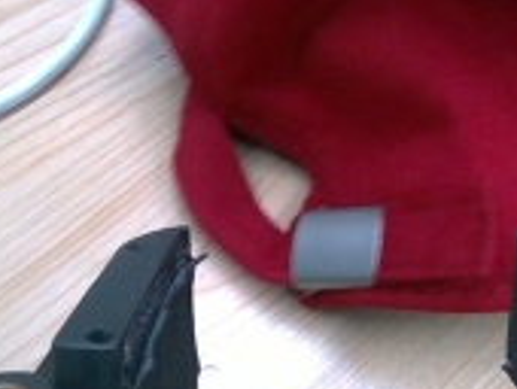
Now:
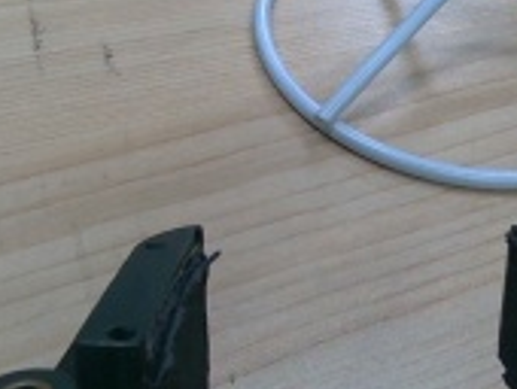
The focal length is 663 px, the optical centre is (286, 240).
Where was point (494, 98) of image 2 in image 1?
out of view
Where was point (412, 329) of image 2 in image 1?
out of view
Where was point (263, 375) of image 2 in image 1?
out of view
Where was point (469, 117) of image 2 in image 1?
out of view
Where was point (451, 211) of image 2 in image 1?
out of view
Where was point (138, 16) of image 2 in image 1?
out of view
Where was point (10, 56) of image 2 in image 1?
out of view
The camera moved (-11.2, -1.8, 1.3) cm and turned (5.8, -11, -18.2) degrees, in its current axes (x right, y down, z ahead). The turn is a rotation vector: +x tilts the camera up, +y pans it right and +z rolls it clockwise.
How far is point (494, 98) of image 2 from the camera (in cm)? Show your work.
In image 1: out of view, so can't triangulate
Depth ≈ 20.9 cm
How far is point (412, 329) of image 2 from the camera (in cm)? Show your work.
In image 1: out of view, so can't triangulate
Depth ≈ 16.1 cm
